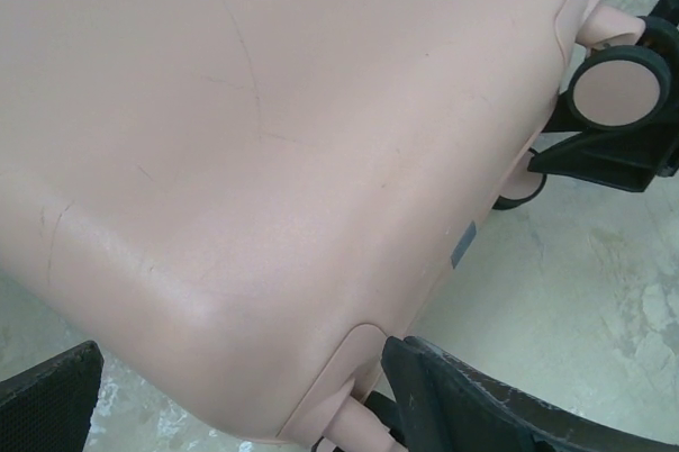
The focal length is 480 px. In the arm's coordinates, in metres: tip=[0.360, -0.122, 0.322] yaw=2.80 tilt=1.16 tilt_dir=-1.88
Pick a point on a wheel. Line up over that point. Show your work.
Wheel: at (617, 93)
Where the gripper would land: (272, 371)
Gap right in the picture ≈ 0.216 m
Gap up in the picture ≈ 0.174 m
Picture right, in the arm's axes = (cos(yaw), sin(yaw)) = (cos(2.80), sin(2.80)) = (-0.942, 0.335)
Picture up, in the arm's axes = (-sin(yaw), cos(yaw)) = (-0.335, -0.942)
Move = gap right × picture right + gap up × picture up = 0.216 × (-0.942, 0.335) + 0.174 × (-0.335, -0.942) = (-0.262, -0.092) m
New position = tip + move = (0.360, -0.122) + (-0.262, -0.092) = (0.098, -0.214) m
Distance to move = √((-0.262)² + (-0.092)²) = 0.278 m
Lined up before moving (within 0.02 m)? 0.278 ≥ 0.02, so no
